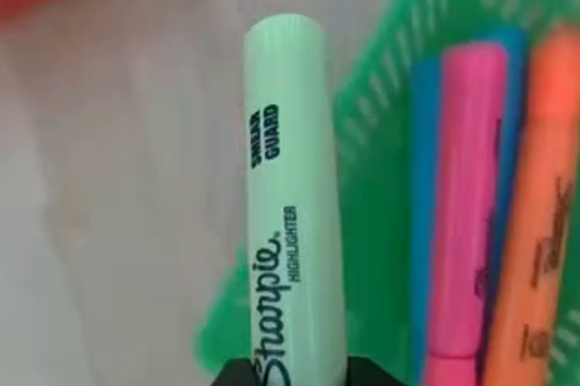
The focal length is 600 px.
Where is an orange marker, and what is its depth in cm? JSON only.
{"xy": [562, 61], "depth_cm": 17.6}
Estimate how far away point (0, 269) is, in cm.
25.1
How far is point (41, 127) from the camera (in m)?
0.24
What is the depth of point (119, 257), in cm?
23.8
